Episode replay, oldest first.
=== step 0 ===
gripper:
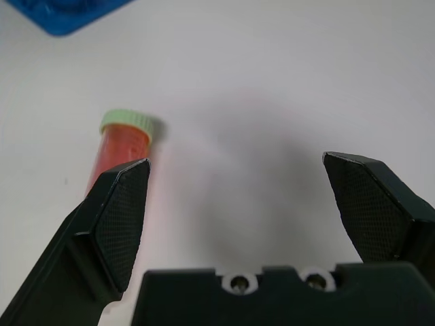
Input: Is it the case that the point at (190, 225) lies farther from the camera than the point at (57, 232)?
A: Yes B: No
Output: A
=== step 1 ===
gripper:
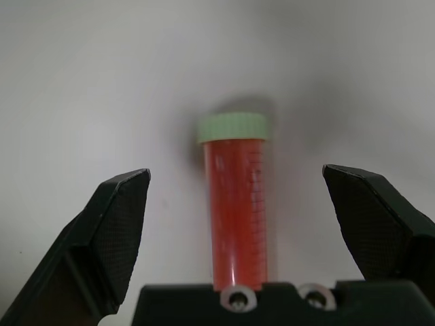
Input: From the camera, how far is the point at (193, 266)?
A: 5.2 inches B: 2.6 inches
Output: A
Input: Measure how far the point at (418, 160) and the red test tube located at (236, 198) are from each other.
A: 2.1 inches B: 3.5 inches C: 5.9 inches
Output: B
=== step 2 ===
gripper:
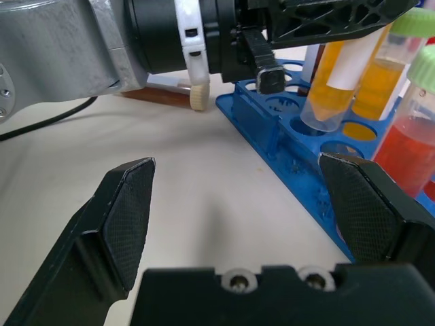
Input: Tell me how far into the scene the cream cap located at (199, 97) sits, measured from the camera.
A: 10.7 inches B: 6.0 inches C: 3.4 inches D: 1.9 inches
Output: A
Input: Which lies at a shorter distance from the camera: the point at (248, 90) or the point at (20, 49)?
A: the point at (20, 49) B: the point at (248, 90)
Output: A
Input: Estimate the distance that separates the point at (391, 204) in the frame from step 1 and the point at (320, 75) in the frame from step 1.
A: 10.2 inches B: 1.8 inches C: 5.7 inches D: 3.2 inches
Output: D
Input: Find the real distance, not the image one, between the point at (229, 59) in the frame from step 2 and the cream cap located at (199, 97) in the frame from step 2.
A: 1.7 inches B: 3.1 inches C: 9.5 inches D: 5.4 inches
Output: D
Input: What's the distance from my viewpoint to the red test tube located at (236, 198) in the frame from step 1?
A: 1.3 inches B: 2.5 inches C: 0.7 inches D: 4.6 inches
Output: D
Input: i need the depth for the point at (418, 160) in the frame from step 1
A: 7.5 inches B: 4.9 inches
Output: B
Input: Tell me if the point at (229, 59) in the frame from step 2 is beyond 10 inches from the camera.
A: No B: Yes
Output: A
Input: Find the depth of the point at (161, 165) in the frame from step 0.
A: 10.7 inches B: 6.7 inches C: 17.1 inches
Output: B
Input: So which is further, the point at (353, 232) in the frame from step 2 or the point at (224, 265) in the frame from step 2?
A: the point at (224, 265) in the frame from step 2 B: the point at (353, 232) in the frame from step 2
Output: A
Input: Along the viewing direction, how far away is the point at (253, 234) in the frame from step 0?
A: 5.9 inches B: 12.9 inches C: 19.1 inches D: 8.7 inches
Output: A
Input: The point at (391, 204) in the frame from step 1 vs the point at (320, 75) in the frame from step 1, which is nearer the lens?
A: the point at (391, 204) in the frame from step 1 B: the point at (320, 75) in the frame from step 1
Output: A
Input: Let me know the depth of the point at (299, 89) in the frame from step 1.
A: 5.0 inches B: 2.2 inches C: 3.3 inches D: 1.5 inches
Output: A
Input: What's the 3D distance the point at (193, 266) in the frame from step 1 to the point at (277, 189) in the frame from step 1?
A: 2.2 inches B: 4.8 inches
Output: A
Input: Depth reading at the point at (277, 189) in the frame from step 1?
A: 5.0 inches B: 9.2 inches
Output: A
